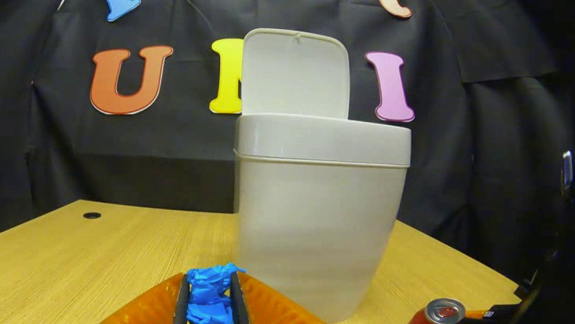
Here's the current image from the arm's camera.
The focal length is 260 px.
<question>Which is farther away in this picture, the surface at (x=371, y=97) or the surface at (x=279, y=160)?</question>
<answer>the surface at (x=371, y=97)</answer>
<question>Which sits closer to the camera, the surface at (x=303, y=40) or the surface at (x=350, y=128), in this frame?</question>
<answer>the surface at (x=350, y=128)</answer>
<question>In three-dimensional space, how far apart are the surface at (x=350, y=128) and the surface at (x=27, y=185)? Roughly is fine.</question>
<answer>roughly 0.98 m</answer>
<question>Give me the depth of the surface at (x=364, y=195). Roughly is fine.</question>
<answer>roughly 0.23 m</answer>
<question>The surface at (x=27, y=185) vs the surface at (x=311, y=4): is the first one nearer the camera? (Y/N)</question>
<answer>Y</answer>
